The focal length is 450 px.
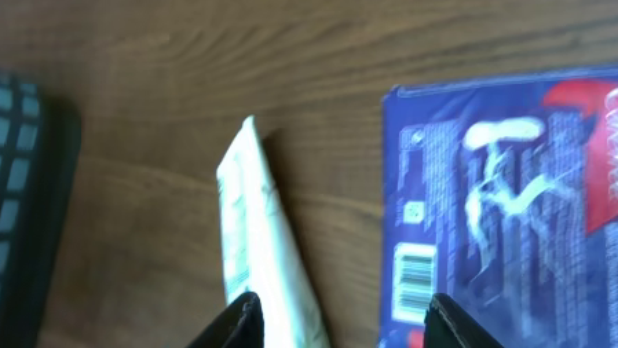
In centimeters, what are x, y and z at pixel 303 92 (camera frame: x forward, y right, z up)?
(31.3, -0.3, 5.7)

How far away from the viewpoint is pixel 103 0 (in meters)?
0.478

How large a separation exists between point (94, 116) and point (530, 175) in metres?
0.417

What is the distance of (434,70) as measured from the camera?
260 millimetres

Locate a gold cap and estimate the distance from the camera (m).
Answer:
(271, 279), 0.255 m

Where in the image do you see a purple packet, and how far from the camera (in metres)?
[552, 224], 0.162 metres

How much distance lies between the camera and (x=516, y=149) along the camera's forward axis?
172 mm

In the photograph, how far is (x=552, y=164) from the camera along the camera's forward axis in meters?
0.164

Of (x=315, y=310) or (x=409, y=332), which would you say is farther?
(x=315, y=310)

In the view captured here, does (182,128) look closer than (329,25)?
No

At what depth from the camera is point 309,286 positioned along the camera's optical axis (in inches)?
10.58

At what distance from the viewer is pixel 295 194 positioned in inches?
11.98

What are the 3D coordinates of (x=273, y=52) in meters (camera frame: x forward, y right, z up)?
(0.334, -0.026, 0.091)

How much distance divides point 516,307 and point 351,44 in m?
0.195

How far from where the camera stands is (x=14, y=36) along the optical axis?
0.584 meters

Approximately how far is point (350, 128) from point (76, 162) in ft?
1.013

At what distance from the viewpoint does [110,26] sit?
0.463 m

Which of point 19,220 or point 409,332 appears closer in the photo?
point 409,332
